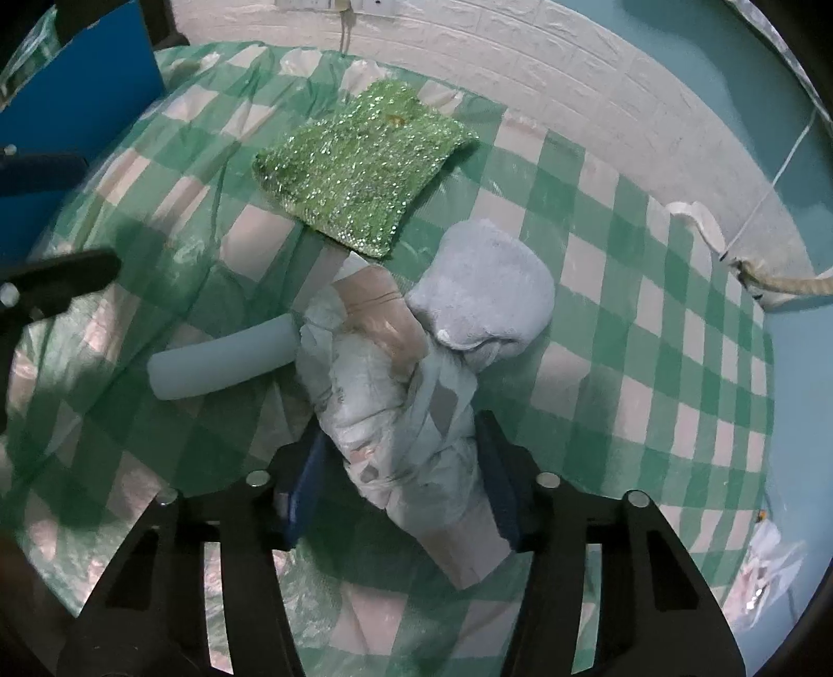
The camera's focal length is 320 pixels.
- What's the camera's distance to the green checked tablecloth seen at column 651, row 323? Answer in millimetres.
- Relative to the camera, the green checked tablecloth seen at column 651, row 323 sits at a depth of 160 mm.
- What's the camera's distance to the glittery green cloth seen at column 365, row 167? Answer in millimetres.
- Relative to the camera, the glittery green cloth seen at column 365, row 167 sits at a depth of 143 mm.
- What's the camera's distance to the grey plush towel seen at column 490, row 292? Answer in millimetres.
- Relative to the camera, the grey plush towel seen at column 490, row 292 sits at a depth of 105 mm.
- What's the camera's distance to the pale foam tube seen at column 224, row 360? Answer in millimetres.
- Relative to the camera, the pale foam tube seen at column 224, row 360 sits at a depth of 114 mm.
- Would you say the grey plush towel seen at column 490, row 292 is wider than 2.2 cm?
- yes
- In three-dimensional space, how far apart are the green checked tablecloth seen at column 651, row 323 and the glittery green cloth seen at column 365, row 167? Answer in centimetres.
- The real-world distance between the green checked tablecloth seen at column 651, row 323 and the glittery green cloth seen at column 365, row 167 is approximately 19.3 cm.
